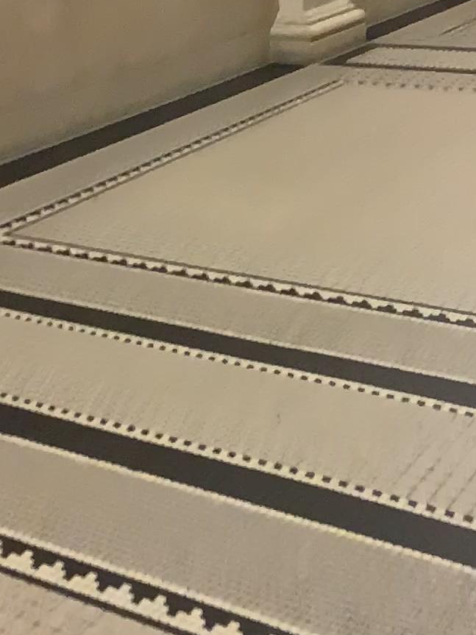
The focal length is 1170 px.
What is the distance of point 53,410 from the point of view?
2.85 meters

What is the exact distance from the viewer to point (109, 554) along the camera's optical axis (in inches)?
90.1

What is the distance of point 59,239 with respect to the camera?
4.02 metres

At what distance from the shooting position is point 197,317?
3.34 metres

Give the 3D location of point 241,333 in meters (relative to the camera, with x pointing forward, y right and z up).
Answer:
(3.22, 0.01, -0.04)

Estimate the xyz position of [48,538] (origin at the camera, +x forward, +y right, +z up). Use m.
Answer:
(2.36, -0.38, -0.44)

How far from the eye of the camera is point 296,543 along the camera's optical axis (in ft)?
7.53

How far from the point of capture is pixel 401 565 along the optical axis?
7.23 feet

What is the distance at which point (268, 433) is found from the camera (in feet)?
8.84

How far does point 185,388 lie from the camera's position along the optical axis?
9.59ft

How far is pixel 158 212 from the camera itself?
4234 millimetres
